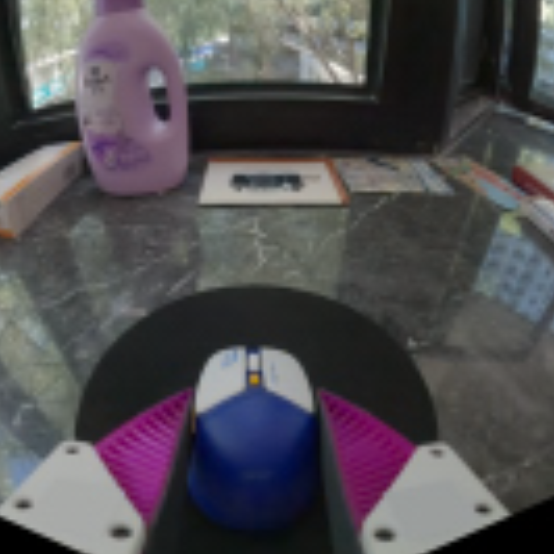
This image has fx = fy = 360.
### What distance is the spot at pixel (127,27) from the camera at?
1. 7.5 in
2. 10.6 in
2. 10.6 in

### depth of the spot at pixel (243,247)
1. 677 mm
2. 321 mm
2. 321 mm

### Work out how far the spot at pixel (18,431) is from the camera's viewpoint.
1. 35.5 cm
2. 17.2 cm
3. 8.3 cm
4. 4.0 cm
2. 17.2 cm

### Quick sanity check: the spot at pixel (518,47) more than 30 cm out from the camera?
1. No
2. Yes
2. Yes

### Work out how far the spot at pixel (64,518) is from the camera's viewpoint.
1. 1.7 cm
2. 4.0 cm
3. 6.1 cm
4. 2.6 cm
3. 6.1 cm

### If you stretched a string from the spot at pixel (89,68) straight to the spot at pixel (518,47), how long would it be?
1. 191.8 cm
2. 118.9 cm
2. 118.9 cm

